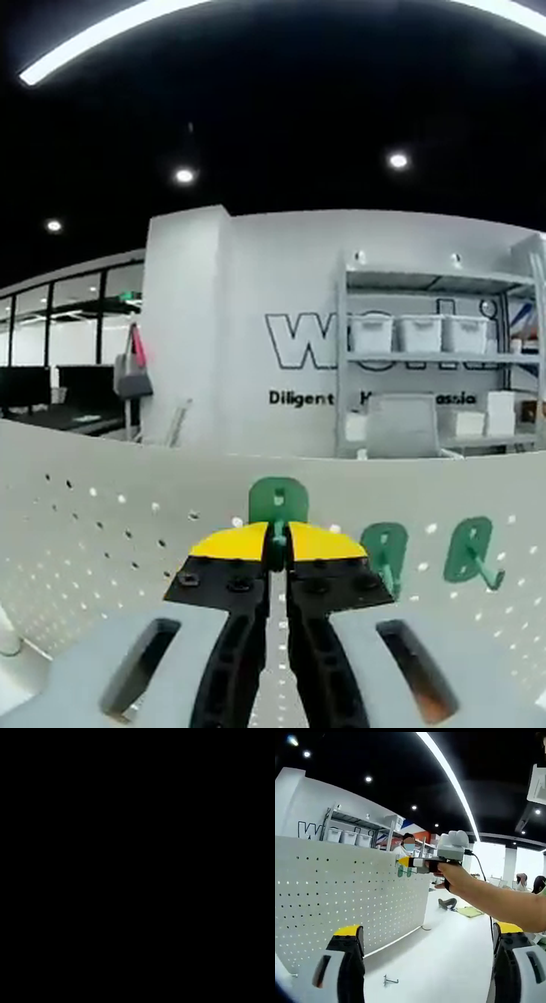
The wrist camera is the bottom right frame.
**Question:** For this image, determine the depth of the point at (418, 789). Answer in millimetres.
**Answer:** 2608mm.

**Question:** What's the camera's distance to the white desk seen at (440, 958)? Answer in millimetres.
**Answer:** 356mm.

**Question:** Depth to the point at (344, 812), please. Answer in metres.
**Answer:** 1.728m.

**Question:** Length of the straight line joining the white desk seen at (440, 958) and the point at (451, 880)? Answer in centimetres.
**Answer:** 33.9cm.

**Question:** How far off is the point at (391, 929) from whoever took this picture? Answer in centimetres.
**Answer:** 42.4cm.

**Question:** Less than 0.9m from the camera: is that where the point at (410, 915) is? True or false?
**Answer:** True.

